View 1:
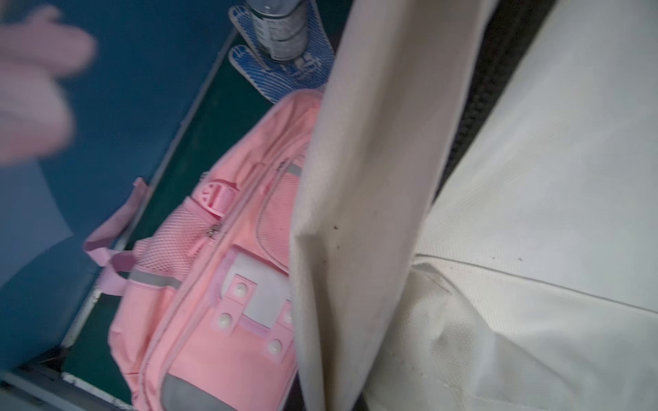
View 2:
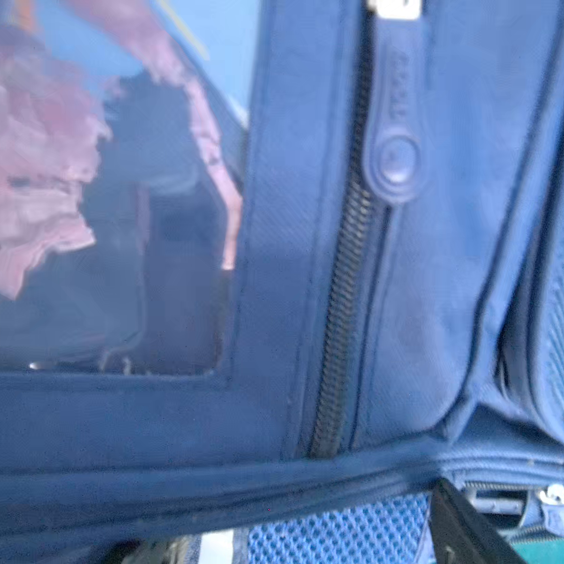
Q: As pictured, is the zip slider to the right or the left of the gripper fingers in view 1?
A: Left.
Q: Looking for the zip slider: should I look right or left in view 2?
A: Right.
